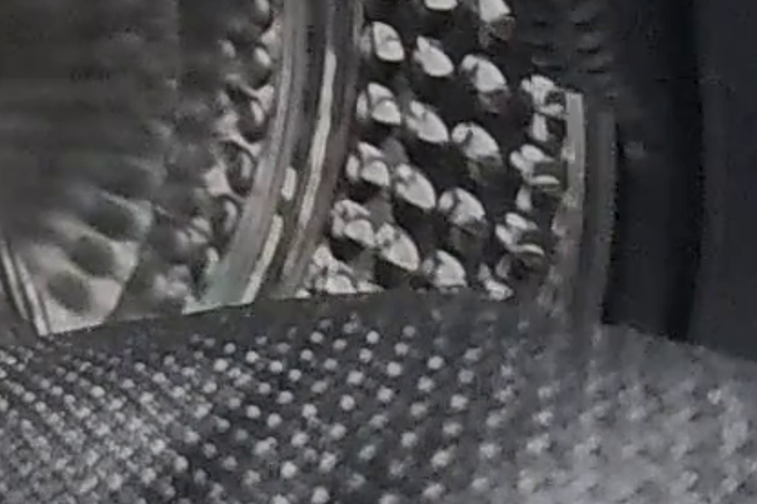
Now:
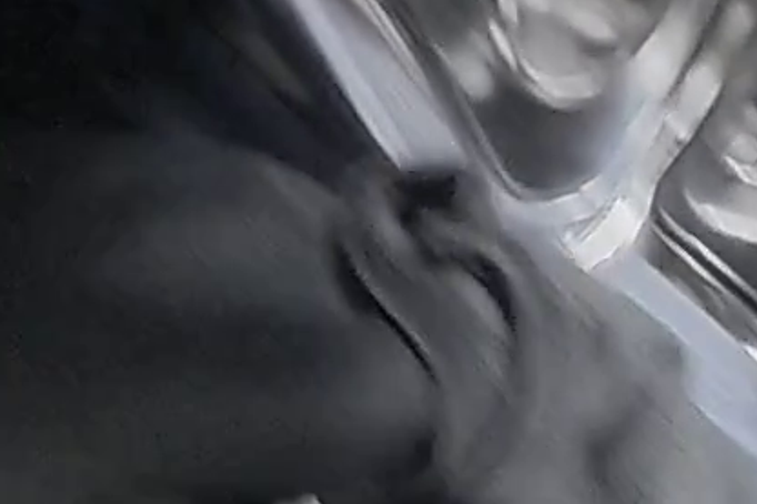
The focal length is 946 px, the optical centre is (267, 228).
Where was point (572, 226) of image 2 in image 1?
hidden
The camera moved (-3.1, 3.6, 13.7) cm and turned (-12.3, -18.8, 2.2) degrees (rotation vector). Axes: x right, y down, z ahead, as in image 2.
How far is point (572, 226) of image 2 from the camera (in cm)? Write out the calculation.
In image 1: hidden, so can't triangulate
Depth by eye ≈ 32.2 cm
